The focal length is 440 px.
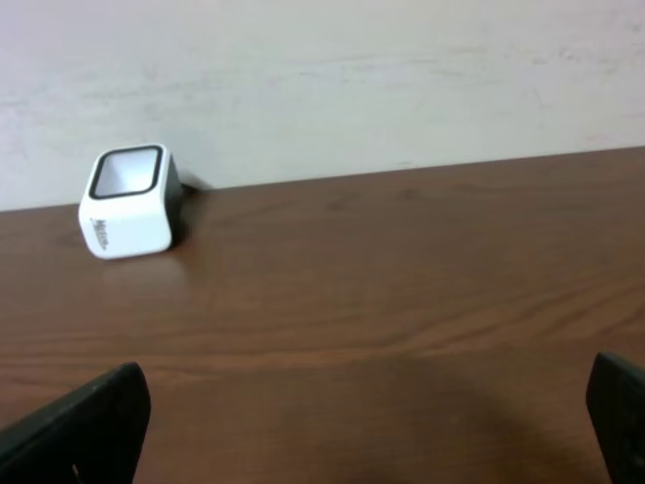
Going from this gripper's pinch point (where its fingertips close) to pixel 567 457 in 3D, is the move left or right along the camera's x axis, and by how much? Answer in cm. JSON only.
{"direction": "right", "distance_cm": 13.2}

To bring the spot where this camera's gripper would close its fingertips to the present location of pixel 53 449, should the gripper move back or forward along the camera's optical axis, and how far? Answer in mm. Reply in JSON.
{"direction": "back", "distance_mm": 24}

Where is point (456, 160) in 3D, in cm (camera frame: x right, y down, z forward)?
(18.8, -11.4, 59.5)

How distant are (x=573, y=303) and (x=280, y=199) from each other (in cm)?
36.4

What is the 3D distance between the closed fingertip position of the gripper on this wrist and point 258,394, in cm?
23.1

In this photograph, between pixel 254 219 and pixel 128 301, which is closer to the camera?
pixel 128 301

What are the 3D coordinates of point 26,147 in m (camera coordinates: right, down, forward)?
(-0.379, -0.122, 0.591)

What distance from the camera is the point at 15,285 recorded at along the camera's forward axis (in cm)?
47.4

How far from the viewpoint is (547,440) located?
246mm

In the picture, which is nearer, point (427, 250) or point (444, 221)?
point (427, 250)

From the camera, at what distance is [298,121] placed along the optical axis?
0.569 m

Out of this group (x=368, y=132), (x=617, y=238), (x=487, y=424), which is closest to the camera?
(x=487, y=424)

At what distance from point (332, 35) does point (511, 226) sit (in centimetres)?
30.3

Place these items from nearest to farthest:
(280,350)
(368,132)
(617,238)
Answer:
(280,350) < (617,238) < (368,132)

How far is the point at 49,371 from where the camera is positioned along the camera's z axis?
35.7 cm

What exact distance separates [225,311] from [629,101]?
0.578 m

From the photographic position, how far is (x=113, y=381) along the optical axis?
89 mm

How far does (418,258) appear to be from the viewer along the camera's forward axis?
16.64 inches

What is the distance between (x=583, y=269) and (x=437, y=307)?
0.144 meters

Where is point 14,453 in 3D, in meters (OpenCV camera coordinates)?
(-0.045, 0.031, 0.067)

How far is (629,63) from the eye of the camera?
52.1 cm

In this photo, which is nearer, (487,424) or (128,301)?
(487,424)

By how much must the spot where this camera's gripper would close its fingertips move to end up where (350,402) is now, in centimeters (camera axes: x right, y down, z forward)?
(1.1, 7.3, 19.7)

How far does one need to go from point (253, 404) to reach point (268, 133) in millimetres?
374

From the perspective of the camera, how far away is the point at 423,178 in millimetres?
577

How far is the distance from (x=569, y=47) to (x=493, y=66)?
9.5 cm

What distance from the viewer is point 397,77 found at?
537 mm
